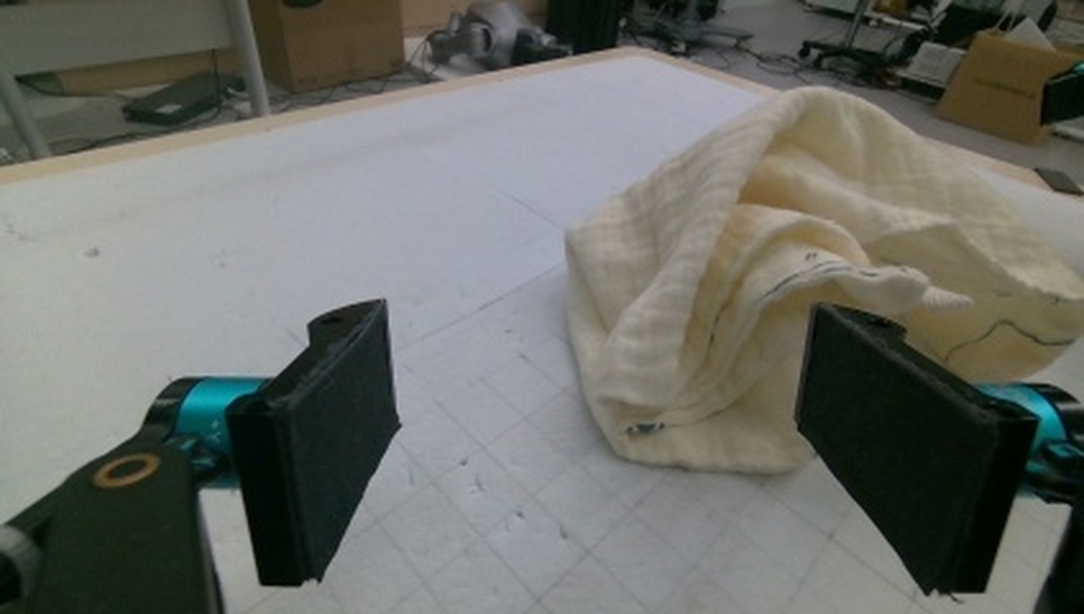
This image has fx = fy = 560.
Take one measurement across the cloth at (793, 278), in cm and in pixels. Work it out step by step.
Real size ≈ 16.0 cm
Edge pixels: (578, 364), (1000, 196)
Size in the image = √((1000 − 578)² + (364 − 196)²) = 454 px
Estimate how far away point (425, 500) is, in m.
0.164
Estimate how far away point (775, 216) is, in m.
0.171
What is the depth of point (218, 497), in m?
0.159
